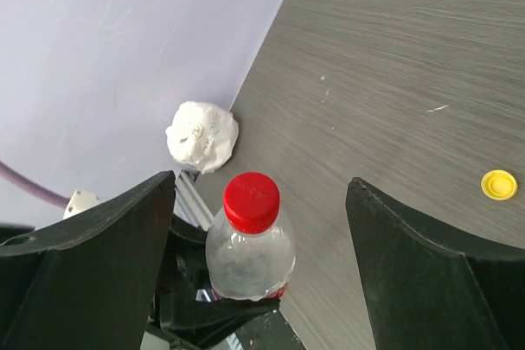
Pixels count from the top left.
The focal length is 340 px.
**Question:** Looking from the camera, on which side of the yellow cap at (499,185) would you fail to find the bottle at (268,263), right or left?
**Answer:** Right

**Question:** Cutting a strip off one side of this photo to lose the yellow cap at (499,185) but keep the bottle at (268,263), which side should I cut, left or right?
**Answer:** Right

